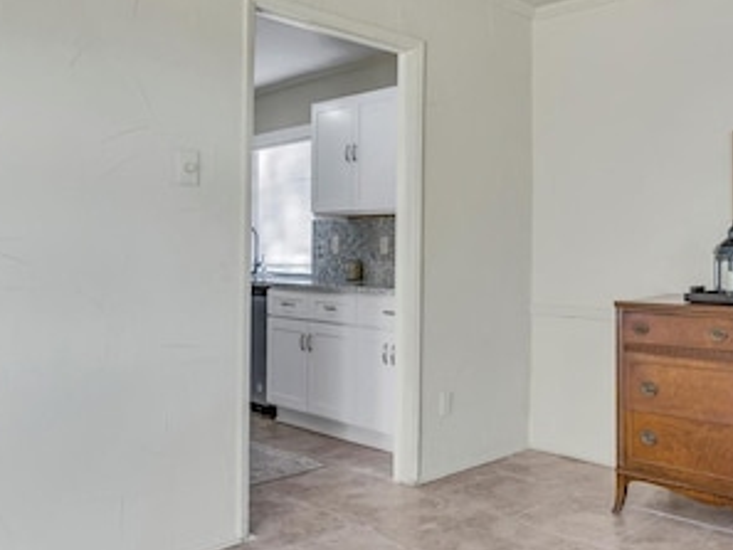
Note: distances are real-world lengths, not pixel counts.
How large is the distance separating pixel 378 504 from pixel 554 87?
94.0 inches

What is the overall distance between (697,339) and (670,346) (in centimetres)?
13

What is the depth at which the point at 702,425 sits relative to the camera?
2766 millimetres

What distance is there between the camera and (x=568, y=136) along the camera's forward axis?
3981mm

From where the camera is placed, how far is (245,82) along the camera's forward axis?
3.00 metres

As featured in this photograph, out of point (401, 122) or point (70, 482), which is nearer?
point (70, 482)

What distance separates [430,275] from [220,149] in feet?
4.04

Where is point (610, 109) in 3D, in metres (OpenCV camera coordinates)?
(1.29, -0.87, 3.76)

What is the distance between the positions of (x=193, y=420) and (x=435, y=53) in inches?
80.0

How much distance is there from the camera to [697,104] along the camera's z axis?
3.37 m

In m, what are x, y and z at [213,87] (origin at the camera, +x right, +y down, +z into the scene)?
(-0.54, -0.70, 2.93)

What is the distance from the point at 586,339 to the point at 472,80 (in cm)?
151

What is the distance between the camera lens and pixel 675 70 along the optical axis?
346cm

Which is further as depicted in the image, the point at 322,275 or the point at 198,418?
the point at 322,275

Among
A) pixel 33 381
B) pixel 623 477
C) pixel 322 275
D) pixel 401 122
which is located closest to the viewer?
pixel 33 381

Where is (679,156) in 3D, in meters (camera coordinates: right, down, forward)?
(1.54, -0.58, 3.45)

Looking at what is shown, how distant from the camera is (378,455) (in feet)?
14.1

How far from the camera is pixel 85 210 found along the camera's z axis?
105 inches

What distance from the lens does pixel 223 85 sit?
2.95 meters

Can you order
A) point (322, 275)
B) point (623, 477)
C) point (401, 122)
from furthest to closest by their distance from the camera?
point (322, 275), point (401, 122), point (623, 477)

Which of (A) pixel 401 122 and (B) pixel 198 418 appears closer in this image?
(B) pixel 198 418

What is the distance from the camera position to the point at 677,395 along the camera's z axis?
2849mm

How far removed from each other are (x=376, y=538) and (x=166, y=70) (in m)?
1.92
